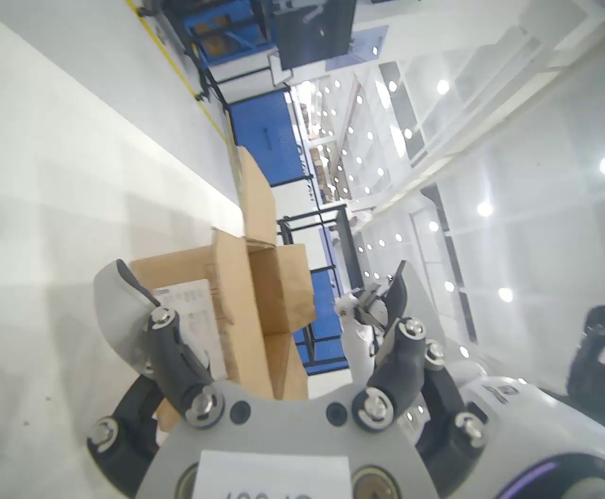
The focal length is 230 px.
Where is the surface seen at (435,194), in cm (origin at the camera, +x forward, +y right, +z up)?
(545.0, 360.0, 145.6)

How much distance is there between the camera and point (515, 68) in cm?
297.8

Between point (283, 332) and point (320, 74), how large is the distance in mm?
3817

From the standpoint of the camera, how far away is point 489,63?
3275 millimetres

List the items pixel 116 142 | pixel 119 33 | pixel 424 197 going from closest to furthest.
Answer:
pixel 116 142, pixel 119 33, pixel 424 197

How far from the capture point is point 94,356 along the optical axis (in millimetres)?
215

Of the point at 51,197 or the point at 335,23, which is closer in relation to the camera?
the point at 51,197

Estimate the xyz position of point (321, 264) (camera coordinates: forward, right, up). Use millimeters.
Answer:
(3280, 469, -155)

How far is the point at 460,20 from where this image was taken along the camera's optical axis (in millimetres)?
2647

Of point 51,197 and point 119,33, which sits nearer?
point 51,197

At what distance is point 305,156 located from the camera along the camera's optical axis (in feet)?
10.946

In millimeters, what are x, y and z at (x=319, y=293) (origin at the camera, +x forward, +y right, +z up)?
(3238, 437, -565)

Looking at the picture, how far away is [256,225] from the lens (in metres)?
0.328

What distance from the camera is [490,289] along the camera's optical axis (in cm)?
447.4

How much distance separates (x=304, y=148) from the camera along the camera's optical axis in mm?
3347

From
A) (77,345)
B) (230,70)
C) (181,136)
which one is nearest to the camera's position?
(77,345)

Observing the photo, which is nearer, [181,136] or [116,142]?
[116,142]

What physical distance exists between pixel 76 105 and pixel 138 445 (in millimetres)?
359

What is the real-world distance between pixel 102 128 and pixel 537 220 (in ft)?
17.953

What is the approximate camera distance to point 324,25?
214.9cm

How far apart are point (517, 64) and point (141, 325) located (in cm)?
531.2

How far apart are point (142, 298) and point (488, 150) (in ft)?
19.434

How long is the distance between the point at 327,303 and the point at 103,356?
314.4 centimetres
